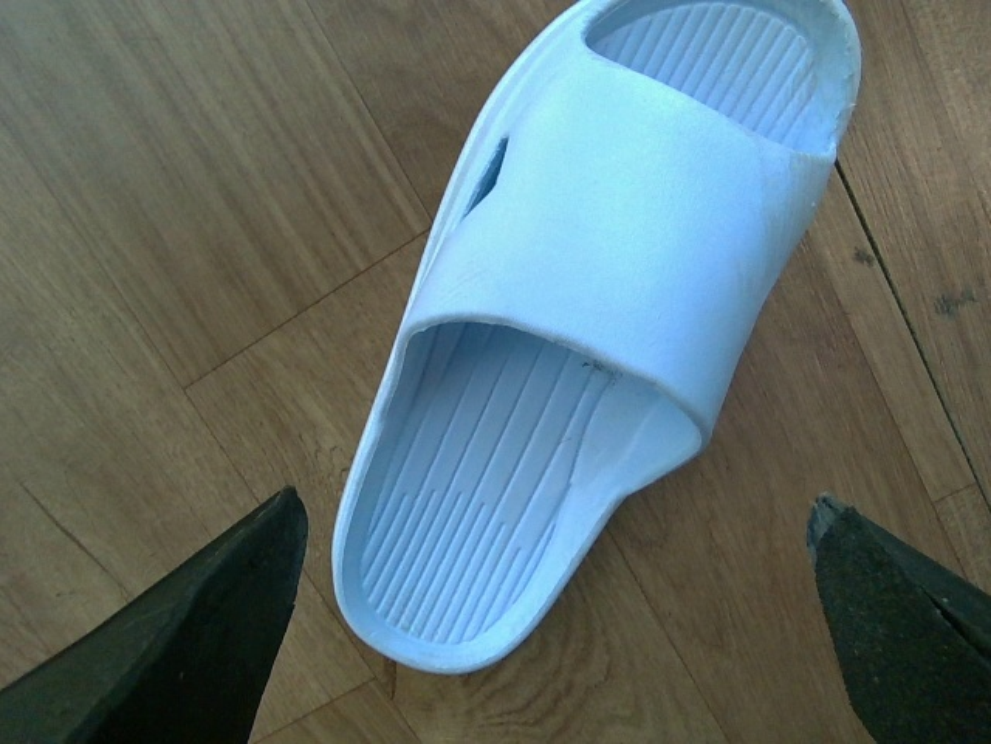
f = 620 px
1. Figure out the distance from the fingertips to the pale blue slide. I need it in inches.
3.6 inches
